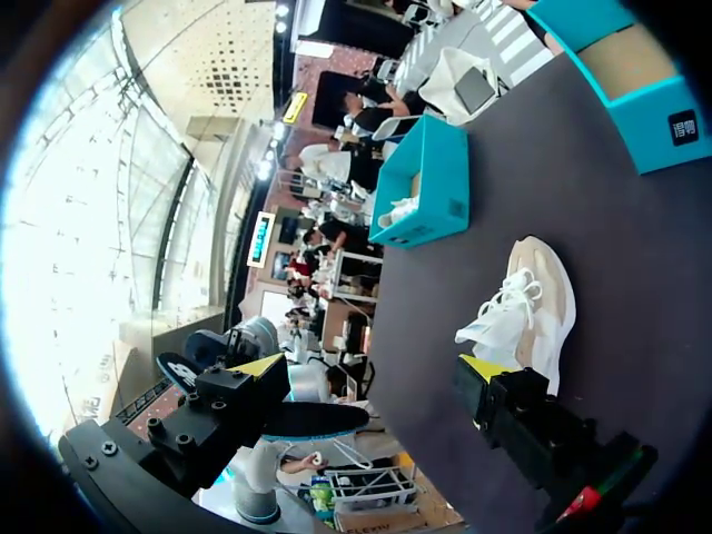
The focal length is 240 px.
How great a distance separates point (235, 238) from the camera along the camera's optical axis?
6.173m

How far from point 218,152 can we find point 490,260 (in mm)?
6920

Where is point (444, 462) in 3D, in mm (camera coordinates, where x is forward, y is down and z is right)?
(393, 437, 167)

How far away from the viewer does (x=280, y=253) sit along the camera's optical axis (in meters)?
6.559

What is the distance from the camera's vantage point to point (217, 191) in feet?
16.933

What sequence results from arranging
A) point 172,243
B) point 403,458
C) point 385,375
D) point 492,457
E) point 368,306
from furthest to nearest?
1. point 172,243
2. point 368,306
3. point 403,458
4. point 385,375
5. point 492,457

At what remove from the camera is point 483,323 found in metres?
0.241

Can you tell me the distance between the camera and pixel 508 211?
1.283 ft

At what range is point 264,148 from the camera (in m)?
5.484

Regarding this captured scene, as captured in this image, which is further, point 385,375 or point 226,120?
point 226,120

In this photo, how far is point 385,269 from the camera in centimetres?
102.3

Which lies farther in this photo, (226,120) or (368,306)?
(226,120)

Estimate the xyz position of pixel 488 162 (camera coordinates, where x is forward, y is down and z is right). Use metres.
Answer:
(0.455, -0.259, 0.273)

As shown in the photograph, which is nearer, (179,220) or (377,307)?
(377,307)

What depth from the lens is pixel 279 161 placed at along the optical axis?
5893 mm

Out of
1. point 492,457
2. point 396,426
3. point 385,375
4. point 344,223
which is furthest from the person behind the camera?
point 344,223

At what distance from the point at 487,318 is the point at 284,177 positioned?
7183 mm

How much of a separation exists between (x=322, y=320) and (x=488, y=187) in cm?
286.4

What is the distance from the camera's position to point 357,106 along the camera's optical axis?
167.4 centimetres

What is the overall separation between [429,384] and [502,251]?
0.370m

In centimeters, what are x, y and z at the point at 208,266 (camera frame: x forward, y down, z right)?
(568.6, -21.6, -481.3)

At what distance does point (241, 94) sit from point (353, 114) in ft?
16.801

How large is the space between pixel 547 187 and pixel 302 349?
300.6 cm
